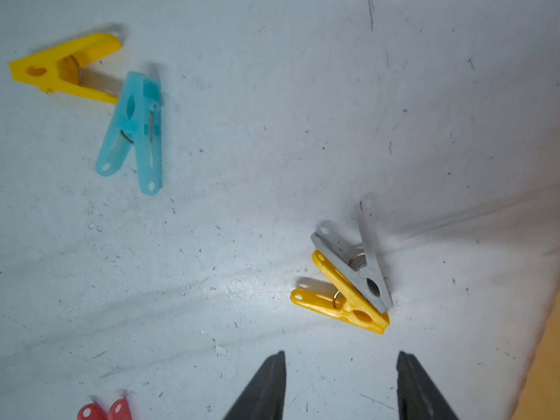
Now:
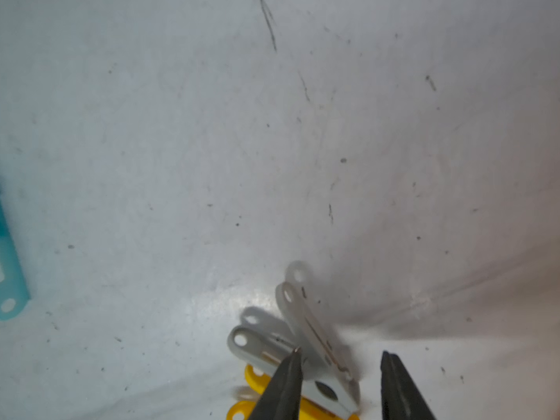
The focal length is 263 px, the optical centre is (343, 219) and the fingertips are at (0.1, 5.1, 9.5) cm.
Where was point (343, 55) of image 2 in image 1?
[415, 38]
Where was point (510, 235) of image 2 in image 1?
[513, 179]
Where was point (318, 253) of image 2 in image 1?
[376, 177]
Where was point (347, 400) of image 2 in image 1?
[386, 298]
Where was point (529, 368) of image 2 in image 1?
[517, 287]
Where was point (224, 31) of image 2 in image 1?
[340, 13]
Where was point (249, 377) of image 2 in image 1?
[316, 261]
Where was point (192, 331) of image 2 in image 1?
[274, 227]
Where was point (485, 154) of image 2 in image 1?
[502, 117]
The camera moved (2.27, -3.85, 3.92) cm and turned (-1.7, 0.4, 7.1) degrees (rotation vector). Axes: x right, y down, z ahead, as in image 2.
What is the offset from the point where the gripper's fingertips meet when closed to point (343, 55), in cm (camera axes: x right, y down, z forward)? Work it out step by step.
Same point in image 1: (415, 38)
Lens distortion: small
With the camera's turn undone = (415, 38) rotated by (1.7, -0.4, -7.1) degrees = (391, 19)
Shift in x = 391 - 343 = 48 px
Pixels from centre = 391 - 343 = 48 px
Depth = (focal length · move right - pixels from centre · move ahead) / shift = (263 · 2.27 - 48 · 3.92) / 48 = (597.01 - 188.16) / 48 = 408.85 / 48 = 8.5 cm
Right of the camera ≈ 0.0 cm
Down from the camera ≈ -5.0 cm
Offset = (right, down, depth) - fingertips = (0.0, -5.0, 8.5) - (0.1, 5.1, 9.5) = (-0.1, -10.1, -1.0) cm
Between the fingers? no
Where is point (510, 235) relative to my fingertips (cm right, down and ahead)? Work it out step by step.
Same point in image 1: (513, 179)
Lens distortion: small
With the camera's turn undone = (513, 179) rotated by (1.7, -0.4, -7.1) degrees = (505, 151)
Shift in y = 151 - 235 = -84 px
Pixels from centre = 151 - 219 = -68 px
Depth = (focal length · move down - pixels from centre · move ahead) / shift = (263 · (-3.85) - (-68) · 3.92) / (-84) = (-1012.55 - (-266.56)) / (-84) = -745.99 / (-84) = 8.9 cm
Right of the camera = (x - centre x) · depth / focal length = (510 - 343) · 8.9 / 263 = 5.7 cm
Down from the camera = (y - centre y) · depth / focal length = (235 - 219) · 8.9 / 263 = 0.5 cm
Offset = (right, down, depth) - fingertips = (5.7, 0.5, 8.9) - (0.1, 5.1, 9.5) = (5.6, -4.6, -0.6) cm
Between the fingers? no
